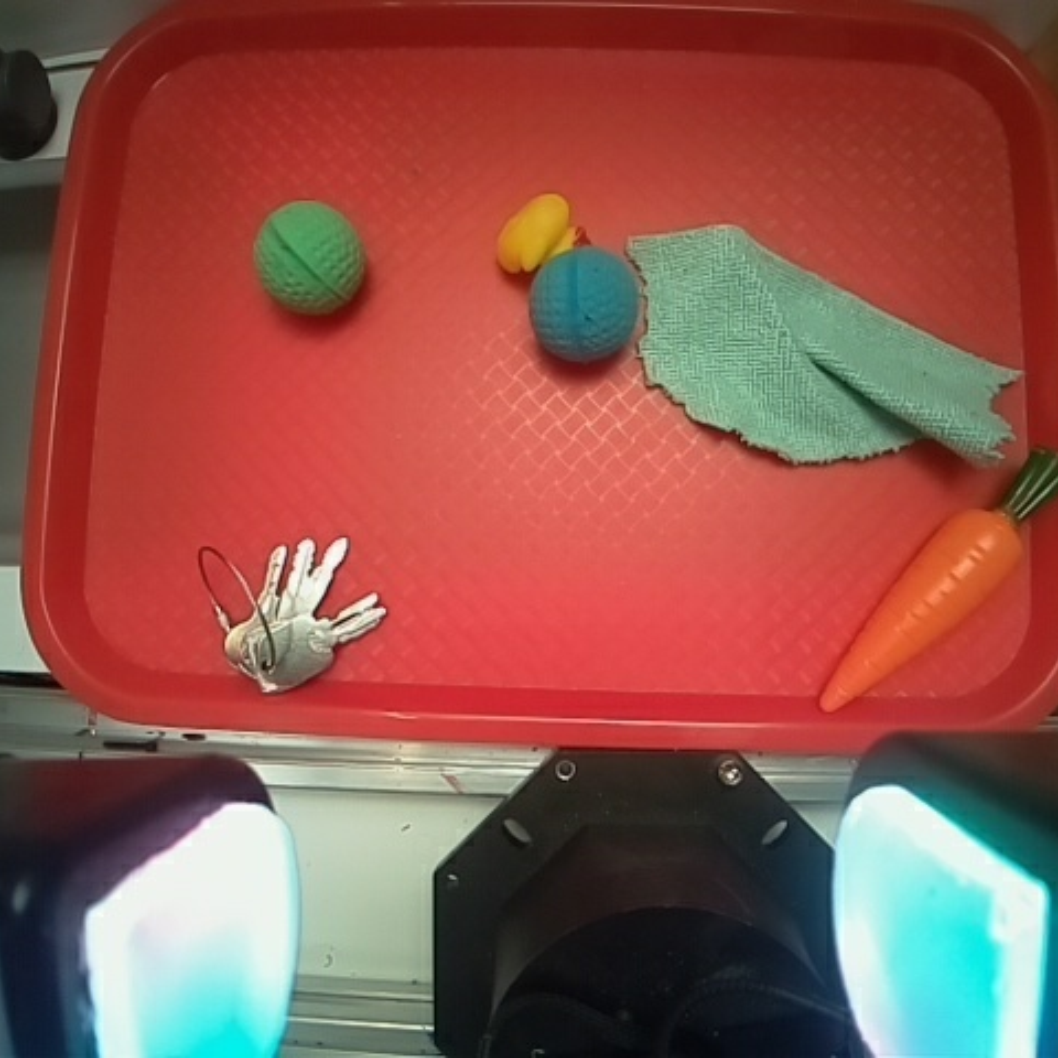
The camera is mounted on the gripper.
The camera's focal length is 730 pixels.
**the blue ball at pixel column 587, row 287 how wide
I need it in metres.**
0.040 m

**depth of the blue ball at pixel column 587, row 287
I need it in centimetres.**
26.0 cm

